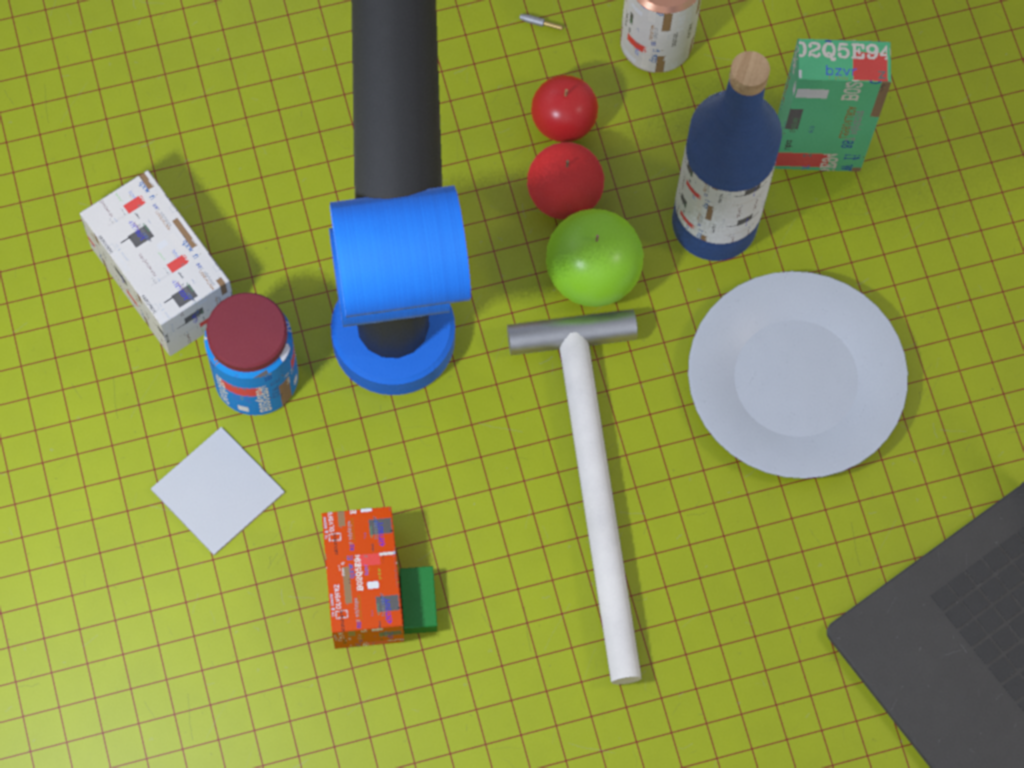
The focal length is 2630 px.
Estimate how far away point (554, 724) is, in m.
2.172
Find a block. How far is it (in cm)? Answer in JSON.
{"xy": [418, 600], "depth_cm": 218.3}
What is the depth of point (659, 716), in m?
2.176
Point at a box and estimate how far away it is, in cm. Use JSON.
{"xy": [156, 261], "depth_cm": 222.1}
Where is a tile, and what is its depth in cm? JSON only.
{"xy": [217, 491], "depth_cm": 222.8}
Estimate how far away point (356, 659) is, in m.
2.187
